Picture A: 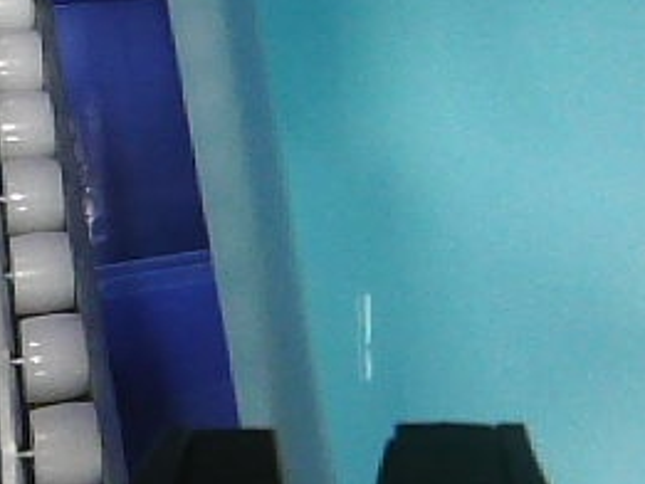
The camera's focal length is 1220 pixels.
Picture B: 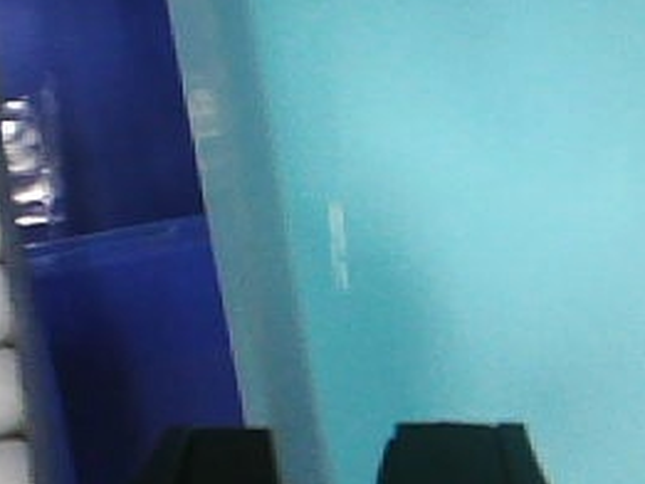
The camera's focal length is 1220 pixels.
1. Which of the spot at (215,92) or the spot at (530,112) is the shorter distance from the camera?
the spot at (215,92)
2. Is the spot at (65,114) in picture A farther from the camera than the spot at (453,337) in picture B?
yes
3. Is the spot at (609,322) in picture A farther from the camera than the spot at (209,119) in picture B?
yes
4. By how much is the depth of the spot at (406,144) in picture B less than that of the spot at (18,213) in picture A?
10.1 in
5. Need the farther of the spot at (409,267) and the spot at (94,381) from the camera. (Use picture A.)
the spot at (94,381)
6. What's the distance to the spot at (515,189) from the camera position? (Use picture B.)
roughly 8.6 in
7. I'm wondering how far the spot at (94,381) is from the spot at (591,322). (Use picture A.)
roughly 10.4 in
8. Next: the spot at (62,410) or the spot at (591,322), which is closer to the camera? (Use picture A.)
the spot at (591,322)
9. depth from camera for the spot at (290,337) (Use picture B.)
roughly 5.4 in
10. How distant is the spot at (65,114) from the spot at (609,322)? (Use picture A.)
roughly 13.2 in
